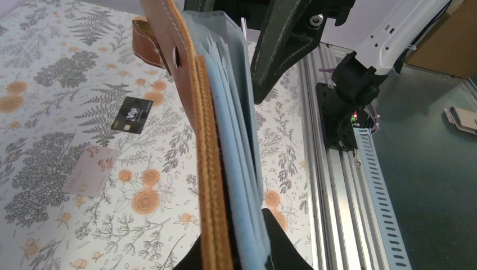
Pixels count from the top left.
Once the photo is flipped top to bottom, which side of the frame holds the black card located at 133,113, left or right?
left
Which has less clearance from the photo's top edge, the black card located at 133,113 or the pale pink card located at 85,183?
the black card
